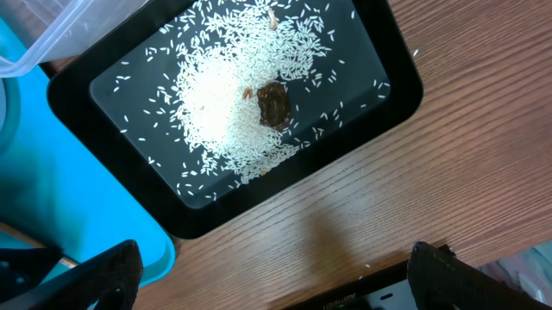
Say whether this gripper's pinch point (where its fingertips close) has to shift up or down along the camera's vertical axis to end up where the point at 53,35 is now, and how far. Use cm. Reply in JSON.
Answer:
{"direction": "up", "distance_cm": 9.9}

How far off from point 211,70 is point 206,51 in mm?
17

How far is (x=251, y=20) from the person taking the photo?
243 mm

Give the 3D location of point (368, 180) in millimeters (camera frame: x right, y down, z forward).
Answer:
(106, 30, 311)

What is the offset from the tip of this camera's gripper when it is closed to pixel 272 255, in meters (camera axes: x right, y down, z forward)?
(-0.002, 0.091, 0.250)

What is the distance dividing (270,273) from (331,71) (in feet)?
0.839

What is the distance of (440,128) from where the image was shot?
11.46 inches

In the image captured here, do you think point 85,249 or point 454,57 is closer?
point 454,57

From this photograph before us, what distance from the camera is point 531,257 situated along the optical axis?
14.33 inches

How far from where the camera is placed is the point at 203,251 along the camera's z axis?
0.339 m

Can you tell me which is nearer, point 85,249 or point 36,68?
point 36,68

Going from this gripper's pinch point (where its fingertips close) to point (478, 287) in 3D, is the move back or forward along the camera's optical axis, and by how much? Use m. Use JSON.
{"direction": "back", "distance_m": 0.031}

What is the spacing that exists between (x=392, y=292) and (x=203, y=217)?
26.2cm

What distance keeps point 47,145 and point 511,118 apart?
477mm

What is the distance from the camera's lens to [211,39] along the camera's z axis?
24.7cm

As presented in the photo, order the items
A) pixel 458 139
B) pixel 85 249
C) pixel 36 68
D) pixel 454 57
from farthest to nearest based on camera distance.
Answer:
pixel 85 249
pixel 458 139
pixel 454 57
pixel 36 68

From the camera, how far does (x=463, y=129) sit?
29.3 cm

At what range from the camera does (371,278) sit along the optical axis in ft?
1.149

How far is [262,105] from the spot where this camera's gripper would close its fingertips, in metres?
0.181

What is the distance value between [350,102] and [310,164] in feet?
0.237

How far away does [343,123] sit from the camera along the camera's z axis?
282 millimetres

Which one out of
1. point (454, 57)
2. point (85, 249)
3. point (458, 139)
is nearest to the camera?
point (454, 57)

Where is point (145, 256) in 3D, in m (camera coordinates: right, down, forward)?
(-0.155, 0.124, 0.335)

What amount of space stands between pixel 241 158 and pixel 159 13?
0.148 metres

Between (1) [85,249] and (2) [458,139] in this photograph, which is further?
(1) [85,249]

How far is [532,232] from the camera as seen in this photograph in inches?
13.69

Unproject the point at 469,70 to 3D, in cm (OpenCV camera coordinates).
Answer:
(19.0, -8.1, 26.9)
